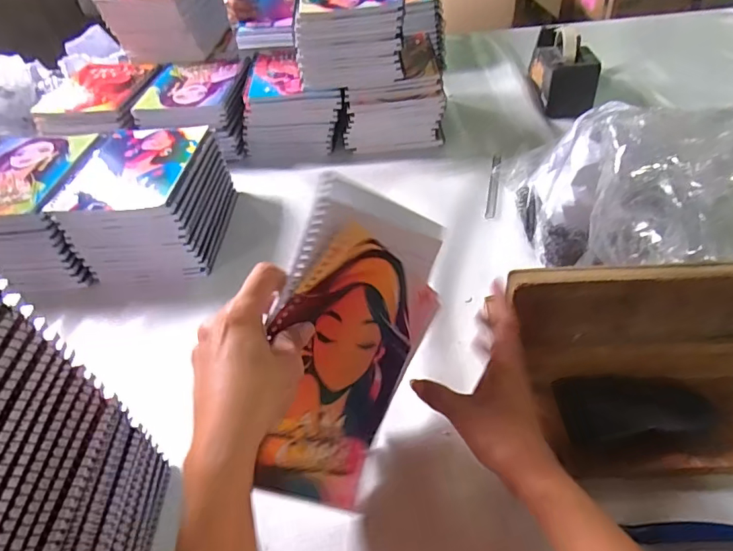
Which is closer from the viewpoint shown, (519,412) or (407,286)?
(519,412)

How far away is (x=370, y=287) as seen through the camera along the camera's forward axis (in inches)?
15.18

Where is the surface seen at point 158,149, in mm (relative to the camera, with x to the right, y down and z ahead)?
(-284, -172, 660)

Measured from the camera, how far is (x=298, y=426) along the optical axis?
0.360 meters

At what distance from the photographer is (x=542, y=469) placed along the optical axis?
0.314m

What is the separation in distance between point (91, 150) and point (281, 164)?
290mm

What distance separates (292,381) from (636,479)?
29.8 centimetres

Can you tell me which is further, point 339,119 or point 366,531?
point 339,119

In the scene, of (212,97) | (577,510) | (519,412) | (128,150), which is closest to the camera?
(577,510)

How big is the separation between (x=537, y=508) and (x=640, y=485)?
138mm

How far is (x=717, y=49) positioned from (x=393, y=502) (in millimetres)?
1482

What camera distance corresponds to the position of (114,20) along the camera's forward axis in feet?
2.753

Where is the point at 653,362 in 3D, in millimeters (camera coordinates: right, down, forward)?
(264, 80, 443)

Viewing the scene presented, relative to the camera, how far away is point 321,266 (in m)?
0.335

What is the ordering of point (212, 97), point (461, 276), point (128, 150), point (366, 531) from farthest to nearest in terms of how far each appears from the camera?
point (212, 97) → point (128, 150) → point (461, 276) → point (366, 531)

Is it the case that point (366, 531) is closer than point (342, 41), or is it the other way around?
point (366, 531)

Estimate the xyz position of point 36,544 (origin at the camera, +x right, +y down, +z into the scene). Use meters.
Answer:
(-0.183, 0.149, 0.268)

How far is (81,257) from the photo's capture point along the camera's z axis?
62.0 cm

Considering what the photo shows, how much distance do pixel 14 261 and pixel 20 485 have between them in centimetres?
42.9

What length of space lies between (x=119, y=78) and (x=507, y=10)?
3.917 ft

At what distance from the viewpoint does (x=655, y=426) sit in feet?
1.318

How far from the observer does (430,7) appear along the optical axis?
937 millimetres

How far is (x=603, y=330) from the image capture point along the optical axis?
1.381ft
